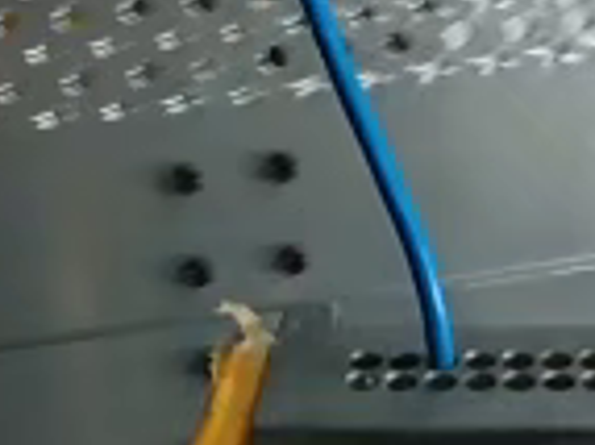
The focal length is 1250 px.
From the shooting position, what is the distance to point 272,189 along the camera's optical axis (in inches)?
16.00

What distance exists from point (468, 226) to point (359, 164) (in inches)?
1.62

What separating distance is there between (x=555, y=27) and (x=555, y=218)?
0.06 m

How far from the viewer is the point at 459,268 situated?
16.12 inches

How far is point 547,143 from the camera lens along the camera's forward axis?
404 mm

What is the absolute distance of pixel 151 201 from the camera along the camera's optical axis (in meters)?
0.41

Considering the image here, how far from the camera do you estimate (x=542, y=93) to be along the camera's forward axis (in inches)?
15.82

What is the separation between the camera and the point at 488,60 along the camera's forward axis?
40.2cm

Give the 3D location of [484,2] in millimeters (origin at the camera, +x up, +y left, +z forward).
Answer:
(71, -60, 399)

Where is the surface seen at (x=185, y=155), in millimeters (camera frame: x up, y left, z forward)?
(21, 35, 405)

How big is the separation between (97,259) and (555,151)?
15.1 centimetres

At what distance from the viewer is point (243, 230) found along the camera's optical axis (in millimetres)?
408

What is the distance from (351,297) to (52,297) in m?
0.10

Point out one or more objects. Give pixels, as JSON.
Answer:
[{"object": "cable", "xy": [330, 35]}, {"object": "grey connector", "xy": [480, 397]}]

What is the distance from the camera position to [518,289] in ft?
1.34
